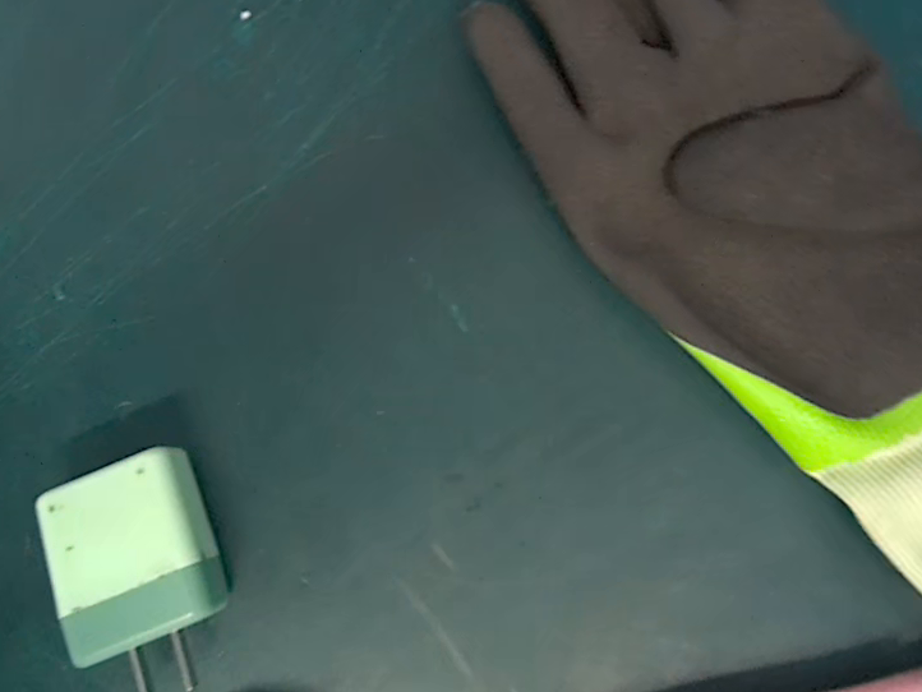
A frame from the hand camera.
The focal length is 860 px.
Assuming x increases rightward, does the pale green charger block @ (137, 576) have a larger x-coordinate than the image's centre pixel? No
If someone blew on the pale green charger block @ (137, 576) from the side facing the middle of the photo, which way would it drift in the image, left or right? Left
